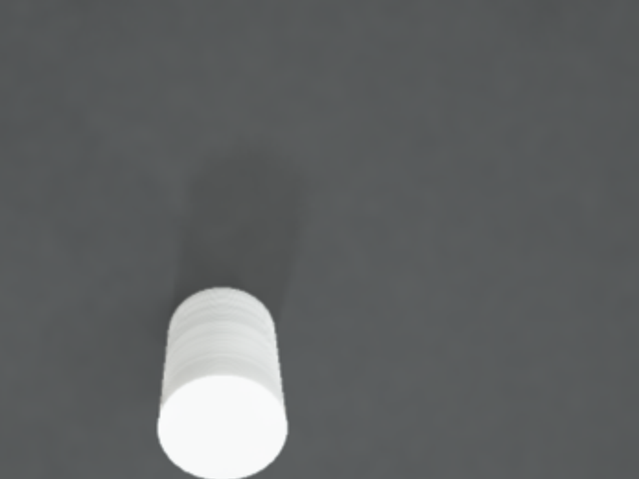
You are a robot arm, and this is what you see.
the cylinder seen at (221, 385) z-depth	16.0cm.
farther from viewpoint the point at (569, 411) vs the point at (341, 199)	The point at (569, 411).
the point at (218, 257) depth from viewpoint	19.1cm.
camera range to the point at (102, 69)	17.0cm.
the point at (509, 385) camera range	21.6cm.
sensor-to-point at (41, 96) distance	17.1cm.
